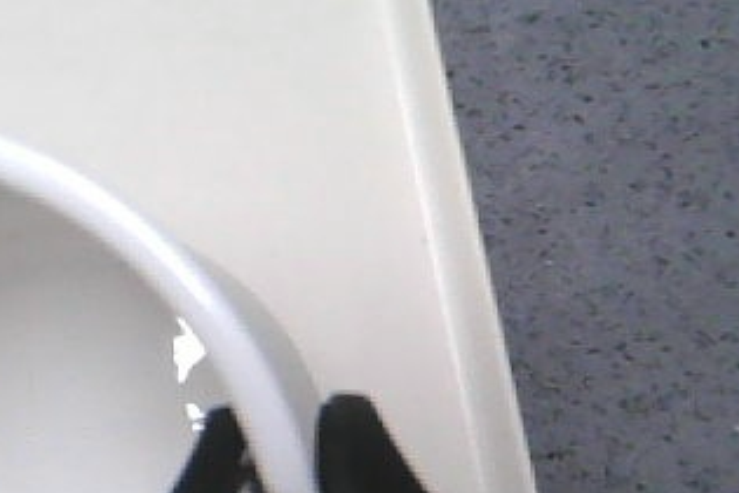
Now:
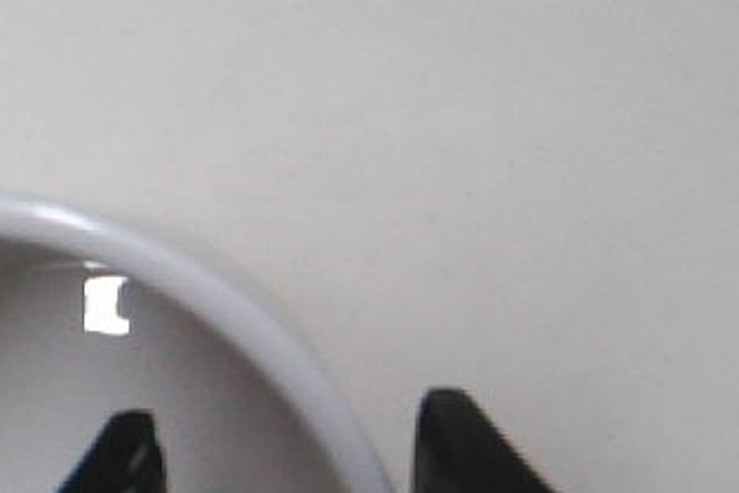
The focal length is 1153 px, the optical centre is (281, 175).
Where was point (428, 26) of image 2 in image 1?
[17, 62]
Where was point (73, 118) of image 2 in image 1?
out of view
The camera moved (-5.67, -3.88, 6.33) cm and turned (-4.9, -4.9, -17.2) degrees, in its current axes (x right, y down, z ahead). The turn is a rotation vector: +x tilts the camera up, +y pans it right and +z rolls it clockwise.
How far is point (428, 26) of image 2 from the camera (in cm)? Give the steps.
In image 1: (17, 62)
Lens distortion: small
Without the rotation = (17, 62) rotated by (4.9, 4.9, 17.2) degrees = (174, -94)
Parallax in x = 174 - 428 = -254 px
Pixels from centre = 174 - 281 = -107 px
Depth = (focal length · move right - pixels from centre · move ahead) / parallax = (1153 · (-5.67) - (-107) · 6.33) / (-254) = (-6537.51 - (-677.31)) / (-254) = -5860.2 / (-254) = 23.1 cm
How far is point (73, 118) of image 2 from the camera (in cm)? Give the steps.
In image 1: out of view, so can't triangulate
Depth ≈ 21.5 cm
